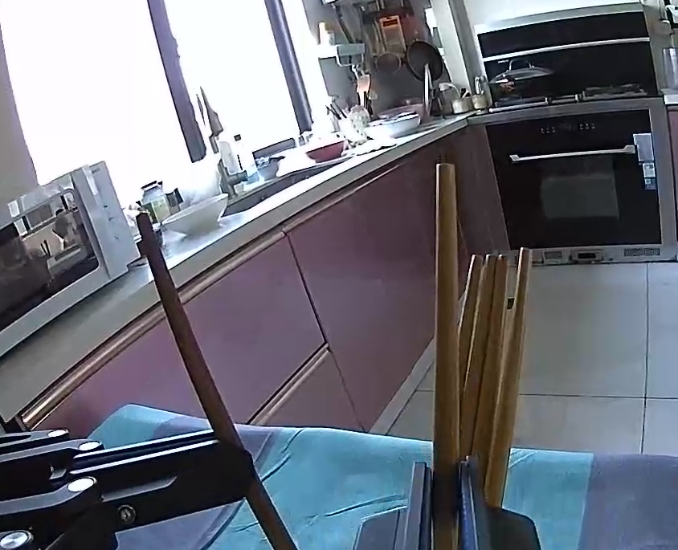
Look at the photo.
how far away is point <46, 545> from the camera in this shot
The picture puts point <46, 545> at a depth of 9 cm.
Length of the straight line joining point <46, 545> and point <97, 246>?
Measured point to point, point <46, 545> and point <97, 246> are 91 cm apart.
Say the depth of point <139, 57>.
Point <139, 57> sits 161 cm from the camera.
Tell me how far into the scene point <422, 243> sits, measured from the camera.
The estimated depth of point <422, 243> from the camera is 178 cm.
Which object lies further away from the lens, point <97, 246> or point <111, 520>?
Of the pair point <97, 246> and point <111, 520>, the one farther out is point <97, 246>.
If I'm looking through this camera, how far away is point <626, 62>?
From the lens, point <626, 62> is about 195 cm away.
